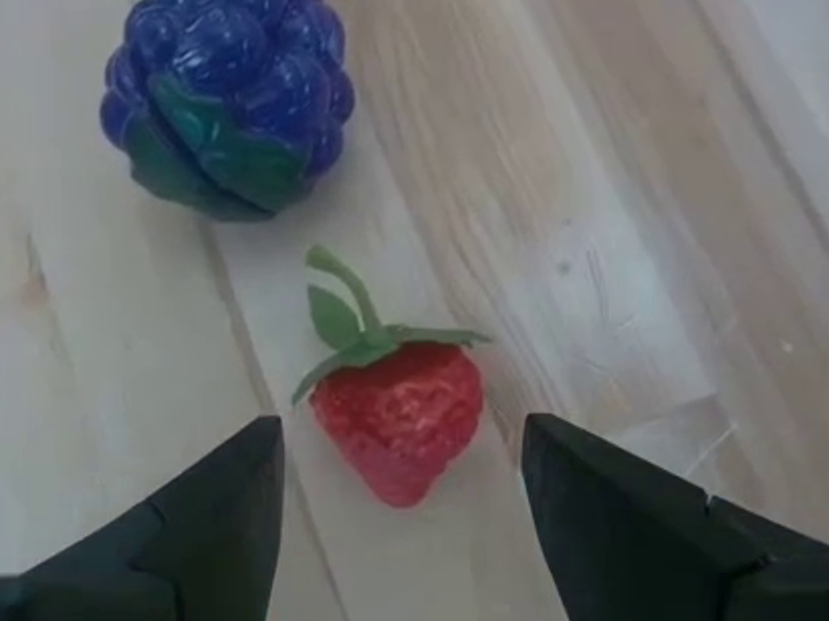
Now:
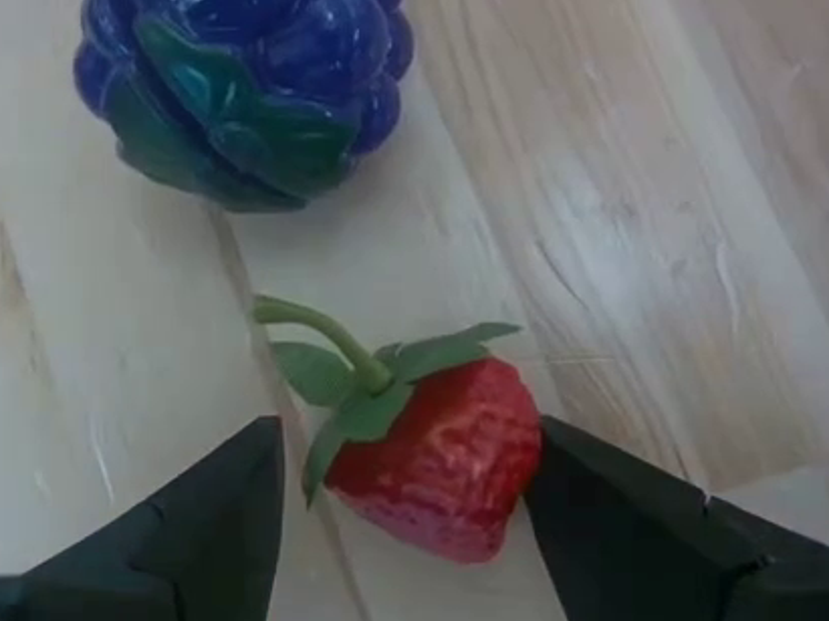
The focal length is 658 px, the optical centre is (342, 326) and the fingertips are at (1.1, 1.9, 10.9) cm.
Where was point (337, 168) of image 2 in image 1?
[296, 188]
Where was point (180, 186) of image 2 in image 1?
[180, 201]
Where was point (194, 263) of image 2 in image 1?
[185, 265]
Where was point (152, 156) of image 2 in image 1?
[158, 178]
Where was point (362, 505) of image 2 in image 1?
[331, 422]
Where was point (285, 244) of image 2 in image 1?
[257, 249]
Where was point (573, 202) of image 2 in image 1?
[483, 218]
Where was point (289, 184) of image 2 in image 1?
[261, 200]
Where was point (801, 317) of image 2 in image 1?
[655, 304]
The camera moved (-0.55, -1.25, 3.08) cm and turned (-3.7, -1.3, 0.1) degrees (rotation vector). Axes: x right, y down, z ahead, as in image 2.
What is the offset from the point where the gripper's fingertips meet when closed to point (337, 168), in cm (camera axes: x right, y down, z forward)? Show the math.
Same point in image 1: (296, 188)
Lens distortion: small
Without the rotation = (296, 188) rotated by (3.7, 1.3, -0.1) degrees = (310, 143)
Parallax in x = 310 - 337 = -27 px
Pixels from centre = 310 - 342 = -32 px
Depth = (focal length × move right - pixels from centre × move ahead) / parallax = (658 × (-0.55) - (-32) × 3.08) / (-27) = (-361.9 - (-98.56)) / (-27) = -263.34 / (-27) = 9.8 cm
Right of the camera = (x - centre x) × depth / focal length = (337 - 342) × 9.8 / 658 = -0.1 cm
Down from the camera = (y - centre y) × depth / focal length = (168 - 326) × 9.8 / 658 = -2.4 cm
Offset = (right, down, depth) - fingertips = (-0.1, -2.4, 9.8) - (1.1, 1.9, 10.9) = (-1.2, -4.3, -1.1) cm
Would the fingertips close on that exact spot? no
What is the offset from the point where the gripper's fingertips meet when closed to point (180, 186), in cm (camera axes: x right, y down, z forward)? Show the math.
Same point in image 1: (180, 201)
Lens distortion: small
Without the rotation = (180, 201) rotated by (3.7, 1.3, -0.1) degrees = (193, 157)
Parallax in y = 157 - 186 = -29 px
Pixels from centre = 157 - 326 = -169 px
Depth = (focal length × move down - pixels from centre × move ahead) / parallax = (658 × (-1.25) - (-169) × 3.08) / (-29) = (-822.5 - (-520.52)) / (-29) = -301.98 / (-29) = 10.4 cm
Right of the camera = (x - centre x) × depth / focal length = (180 - 342) × 10.4 / 658 = -2.6 cm
Down from the camera = (y - centre y) × depth / focal length = (186 - 326) × 10.4 / 658 = -2.2 cm
Offset = (right, down, depth) - fingertips = (-2.6, -2.2, 10.4) - (1.1, 1.9, 10.9) = (-3.7, -4.1, -0.5) cm
Would the fingertips close on that exact spot? no
